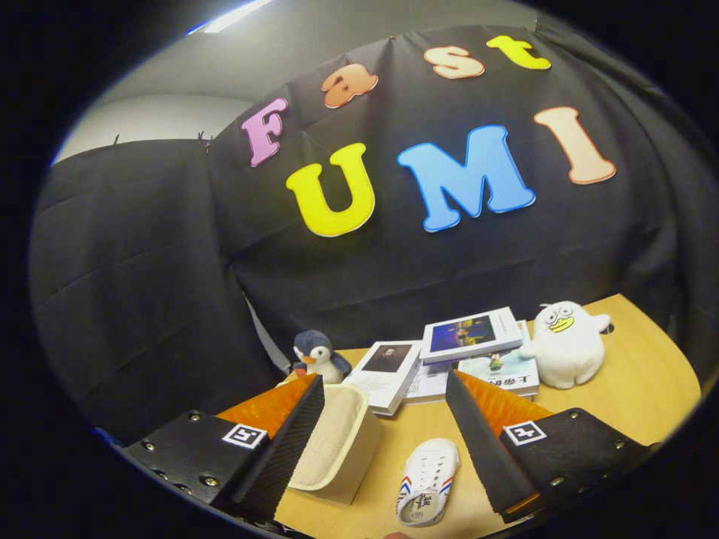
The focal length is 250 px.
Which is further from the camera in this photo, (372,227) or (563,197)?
(372,227)

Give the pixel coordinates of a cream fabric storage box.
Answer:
[338, 449]

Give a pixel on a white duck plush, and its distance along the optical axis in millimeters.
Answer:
[565,343], 302 millimeters

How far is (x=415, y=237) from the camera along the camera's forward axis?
75.5cm

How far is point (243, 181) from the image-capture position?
104.5cm

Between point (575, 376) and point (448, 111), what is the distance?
87.7cm

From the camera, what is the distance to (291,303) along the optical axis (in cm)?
107.6

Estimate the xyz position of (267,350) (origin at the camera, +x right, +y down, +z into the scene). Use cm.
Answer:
(-52.0, 50.1, 121.9)

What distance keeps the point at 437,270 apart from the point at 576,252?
46.2cm

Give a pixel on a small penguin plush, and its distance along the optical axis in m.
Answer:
(317, 357), 0.599 m

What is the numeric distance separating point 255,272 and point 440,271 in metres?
0.861

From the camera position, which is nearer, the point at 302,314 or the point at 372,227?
the point at 372,227

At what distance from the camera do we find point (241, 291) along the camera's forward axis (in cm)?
121.2

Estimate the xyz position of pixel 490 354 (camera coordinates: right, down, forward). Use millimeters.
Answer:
(285, 214, 453)

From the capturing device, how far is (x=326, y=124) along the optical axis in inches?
31.07

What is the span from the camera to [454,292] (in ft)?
2.446

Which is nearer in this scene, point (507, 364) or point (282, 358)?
point (507, 364)

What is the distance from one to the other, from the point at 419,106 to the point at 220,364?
1.430m

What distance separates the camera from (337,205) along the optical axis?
85.4cm

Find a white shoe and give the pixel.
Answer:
(428, 480)

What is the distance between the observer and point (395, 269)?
2.675 feet

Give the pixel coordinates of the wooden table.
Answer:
(641,404)
